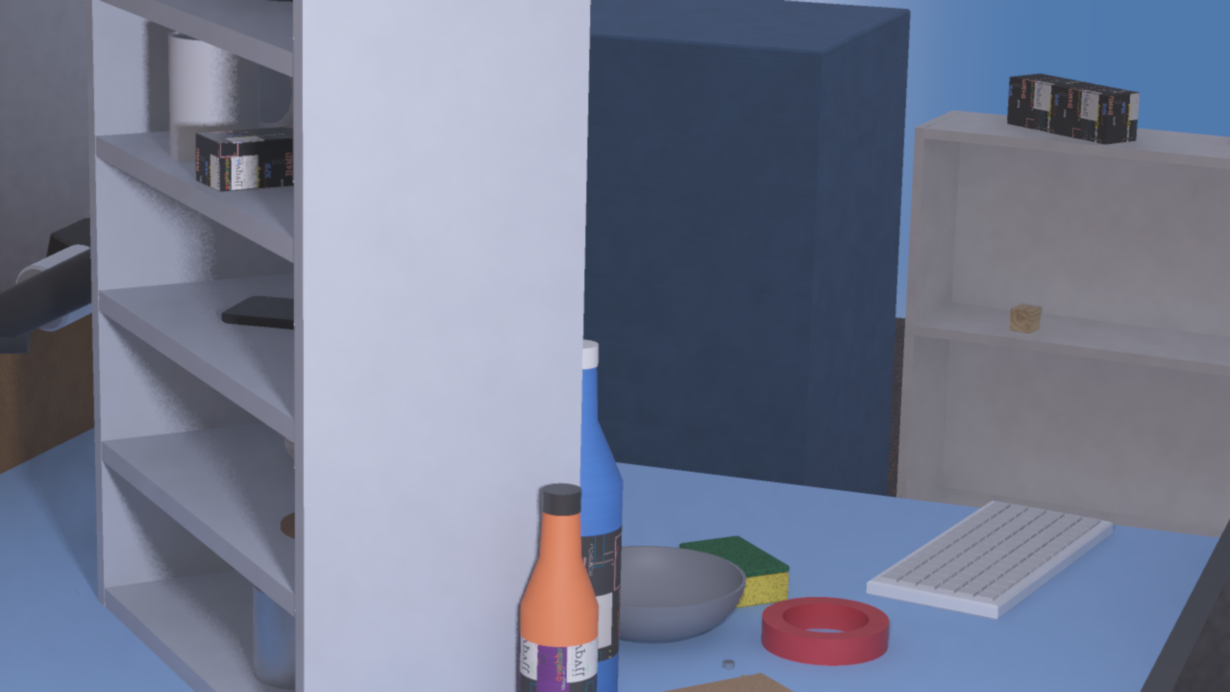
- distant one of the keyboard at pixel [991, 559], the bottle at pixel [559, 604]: The keyboard
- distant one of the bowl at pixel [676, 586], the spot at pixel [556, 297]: The bowl at pixel [676, 586]
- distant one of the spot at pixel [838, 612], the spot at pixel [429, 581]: The spot at pixel [838, 612]
